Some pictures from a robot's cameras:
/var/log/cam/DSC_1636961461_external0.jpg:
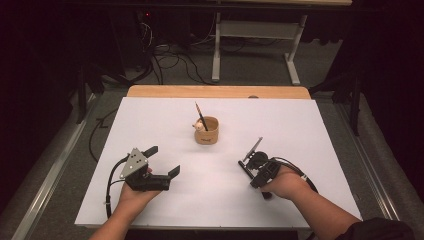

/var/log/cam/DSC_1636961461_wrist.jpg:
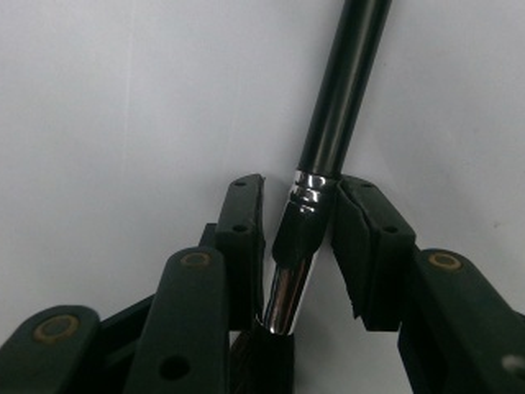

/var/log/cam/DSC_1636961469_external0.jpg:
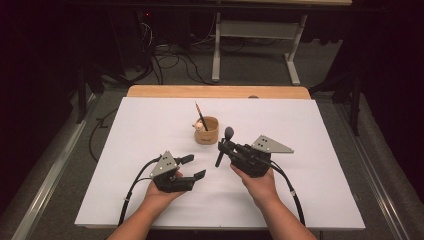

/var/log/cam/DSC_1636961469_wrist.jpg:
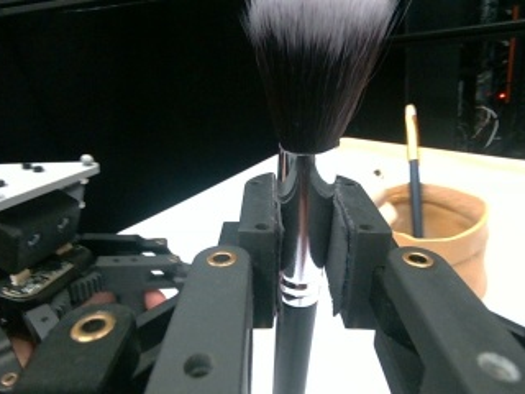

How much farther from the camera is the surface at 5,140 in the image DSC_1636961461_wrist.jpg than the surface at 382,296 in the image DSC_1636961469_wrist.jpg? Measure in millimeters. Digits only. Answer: 33
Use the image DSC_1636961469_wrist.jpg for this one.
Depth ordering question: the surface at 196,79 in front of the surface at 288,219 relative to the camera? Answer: No.
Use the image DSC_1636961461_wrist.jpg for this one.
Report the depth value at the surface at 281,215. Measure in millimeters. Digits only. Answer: 100
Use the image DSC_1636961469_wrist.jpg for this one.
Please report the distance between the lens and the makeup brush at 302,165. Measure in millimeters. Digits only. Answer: 86
